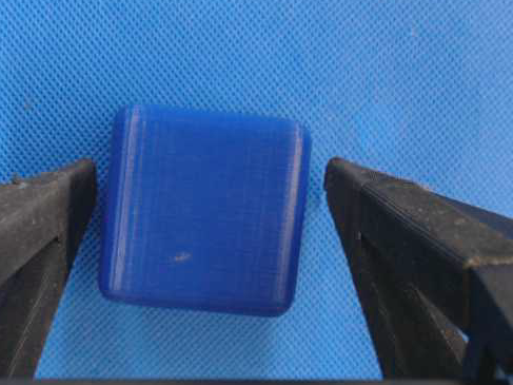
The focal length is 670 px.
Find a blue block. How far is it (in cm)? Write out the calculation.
Pixel: (203, 223)
Edge pixels: (195, 308), (214, 113)
Size in pixels = sqrt((214 - 195)**2 + (308 - 113)**2) = 196 px
Actual size ~ 4.2 cm
Distance = focal length * actual size / size in pixels = 670 * 4.2 / 196 = 14.4 cm
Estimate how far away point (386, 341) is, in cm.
12.7
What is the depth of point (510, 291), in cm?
8.8
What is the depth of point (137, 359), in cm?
17.8
